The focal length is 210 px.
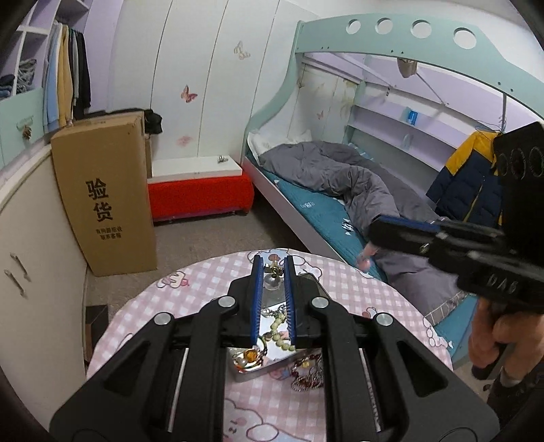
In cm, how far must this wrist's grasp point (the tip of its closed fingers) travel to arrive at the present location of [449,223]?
15.4

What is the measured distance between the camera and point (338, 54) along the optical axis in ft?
3.73

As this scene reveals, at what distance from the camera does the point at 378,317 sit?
6.5cm

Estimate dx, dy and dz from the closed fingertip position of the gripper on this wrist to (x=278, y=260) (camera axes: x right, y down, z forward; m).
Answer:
(0.010, 0.056, 0.239)

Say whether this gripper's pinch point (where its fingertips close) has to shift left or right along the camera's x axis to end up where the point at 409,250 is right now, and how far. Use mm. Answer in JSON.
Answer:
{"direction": "right", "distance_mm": 81}

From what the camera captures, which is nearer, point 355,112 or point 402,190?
point 402,190

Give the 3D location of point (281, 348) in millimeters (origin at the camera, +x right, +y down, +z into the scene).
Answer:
(10, 183, 235)

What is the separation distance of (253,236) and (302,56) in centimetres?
151.7

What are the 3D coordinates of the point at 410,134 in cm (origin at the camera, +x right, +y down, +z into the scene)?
(120.6, -66.1, 147.6)

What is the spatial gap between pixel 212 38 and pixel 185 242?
1.45 metres

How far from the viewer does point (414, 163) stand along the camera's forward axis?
1504 millimetres

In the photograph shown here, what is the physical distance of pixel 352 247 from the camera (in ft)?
2.98

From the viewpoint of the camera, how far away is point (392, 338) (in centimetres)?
5.3

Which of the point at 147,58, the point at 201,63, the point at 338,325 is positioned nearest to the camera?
the point at 338,325

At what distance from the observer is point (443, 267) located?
0.08 metres

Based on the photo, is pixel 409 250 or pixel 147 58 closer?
pixel 409 250

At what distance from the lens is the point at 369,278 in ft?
1.24

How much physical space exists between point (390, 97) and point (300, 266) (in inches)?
80.31

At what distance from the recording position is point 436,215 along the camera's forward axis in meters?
0.99

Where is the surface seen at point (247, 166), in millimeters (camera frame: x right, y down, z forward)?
(-212, -347, 1657)

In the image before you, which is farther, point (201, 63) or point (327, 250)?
point (201, 63)

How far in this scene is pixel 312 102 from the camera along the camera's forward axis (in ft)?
5.70

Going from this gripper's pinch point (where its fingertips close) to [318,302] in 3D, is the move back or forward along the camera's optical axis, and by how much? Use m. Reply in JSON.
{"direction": "back", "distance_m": 0.053}

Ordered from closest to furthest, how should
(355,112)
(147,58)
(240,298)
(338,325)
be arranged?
(338,325)
(240,298)
(147,58)
(355,112)

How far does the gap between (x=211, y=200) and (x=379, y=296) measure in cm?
127.9

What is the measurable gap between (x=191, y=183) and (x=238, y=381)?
1249 millimetres

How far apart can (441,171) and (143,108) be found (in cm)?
211.5
